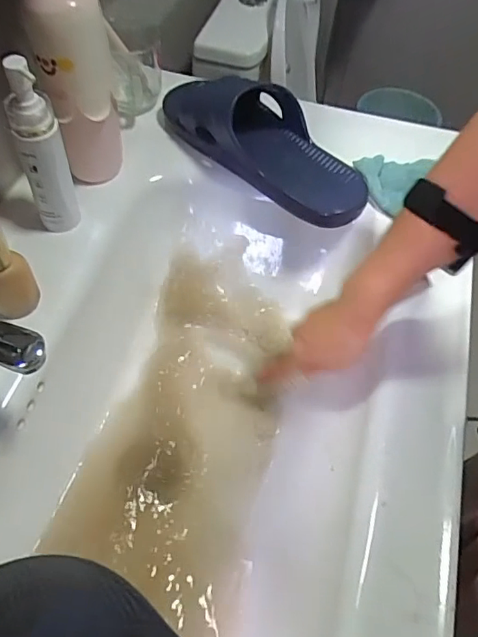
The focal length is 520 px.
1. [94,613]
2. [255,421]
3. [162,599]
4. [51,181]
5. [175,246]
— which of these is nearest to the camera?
[94,613]

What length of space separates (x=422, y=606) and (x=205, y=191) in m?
0.48

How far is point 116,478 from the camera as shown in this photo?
52.4cm

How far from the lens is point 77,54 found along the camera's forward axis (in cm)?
47.4

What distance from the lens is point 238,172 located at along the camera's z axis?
23.79 inches

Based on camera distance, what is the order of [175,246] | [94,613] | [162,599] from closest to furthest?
[94,613], [162,599], [175,246]

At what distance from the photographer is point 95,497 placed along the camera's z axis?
1.680ft

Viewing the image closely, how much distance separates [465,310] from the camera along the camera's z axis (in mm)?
485

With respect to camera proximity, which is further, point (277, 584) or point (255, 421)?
point (255, 421)

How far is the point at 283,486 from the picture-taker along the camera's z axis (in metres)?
0.52

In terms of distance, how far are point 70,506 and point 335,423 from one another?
280 mm

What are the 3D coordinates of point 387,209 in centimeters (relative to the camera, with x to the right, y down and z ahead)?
(16.7, -12.3, 59.7)

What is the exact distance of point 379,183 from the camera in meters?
0.61

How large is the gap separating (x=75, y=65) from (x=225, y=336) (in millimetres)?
324

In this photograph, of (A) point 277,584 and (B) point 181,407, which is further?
(B) point 181,407

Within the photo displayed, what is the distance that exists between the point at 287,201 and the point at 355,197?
0.240ft

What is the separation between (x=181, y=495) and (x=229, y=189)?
0.36 m

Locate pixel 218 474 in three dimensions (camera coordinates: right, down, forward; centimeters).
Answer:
(-2.2, 16.4, 53.3)

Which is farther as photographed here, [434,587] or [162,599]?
[162,599]

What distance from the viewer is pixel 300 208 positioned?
572 millimetres

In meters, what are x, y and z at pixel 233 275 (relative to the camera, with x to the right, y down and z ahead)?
(-0.008, -0.054, 0.650)

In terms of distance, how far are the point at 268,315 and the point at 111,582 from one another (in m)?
0.36

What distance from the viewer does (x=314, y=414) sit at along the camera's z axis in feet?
1.78
